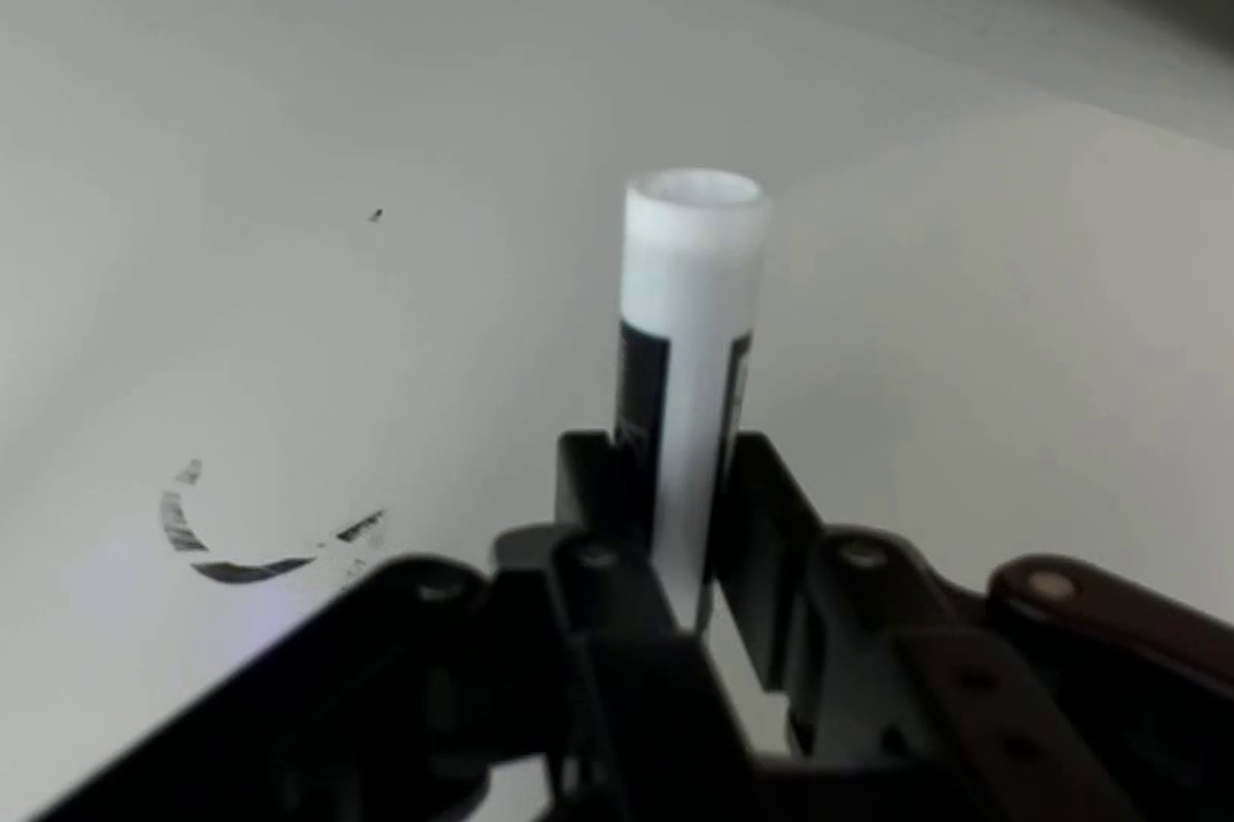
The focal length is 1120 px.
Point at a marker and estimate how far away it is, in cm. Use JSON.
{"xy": [696, 210], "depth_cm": 13.9}
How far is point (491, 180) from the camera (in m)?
0.358
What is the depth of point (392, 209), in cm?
33.7
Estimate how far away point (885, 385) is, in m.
0.327
